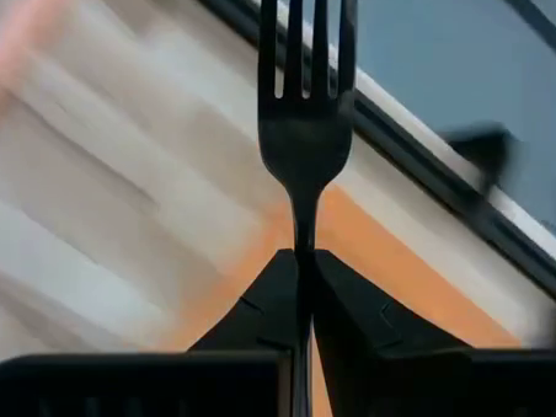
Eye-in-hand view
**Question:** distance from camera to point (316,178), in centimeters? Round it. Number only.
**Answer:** 11

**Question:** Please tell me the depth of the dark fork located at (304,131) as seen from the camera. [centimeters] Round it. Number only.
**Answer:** 11

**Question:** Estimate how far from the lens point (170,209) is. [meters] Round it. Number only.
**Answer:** 0.27

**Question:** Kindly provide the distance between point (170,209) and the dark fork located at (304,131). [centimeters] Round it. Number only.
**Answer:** 18

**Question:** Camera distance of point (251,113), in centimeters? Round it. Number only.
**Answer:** 29

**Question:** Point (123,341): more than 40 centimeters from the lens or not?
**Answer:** no

